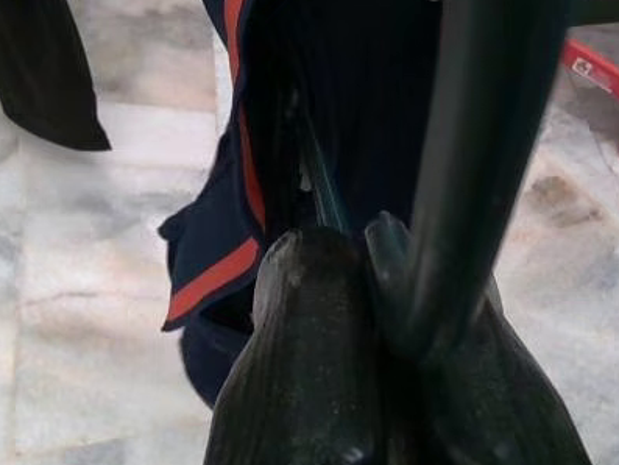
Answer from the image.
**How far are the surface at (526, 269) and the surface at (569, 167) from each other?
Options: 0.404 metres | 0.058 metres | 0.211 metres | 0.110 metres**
0.211 metres

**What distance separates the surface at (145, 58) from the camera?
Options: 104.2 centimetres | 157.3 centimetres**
104.2 centimetres

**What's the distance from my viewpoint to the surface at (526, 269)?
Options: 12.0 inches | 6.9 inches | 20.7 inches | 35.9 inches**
35.9 inches

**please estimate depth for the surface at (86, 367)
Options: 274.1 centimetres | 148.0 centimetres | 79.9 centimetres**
79.9 centimetres

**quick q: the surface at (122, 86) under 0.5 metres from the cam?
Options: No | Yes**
No

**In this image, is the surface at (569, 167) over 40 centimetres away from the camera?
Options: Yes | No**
Yes

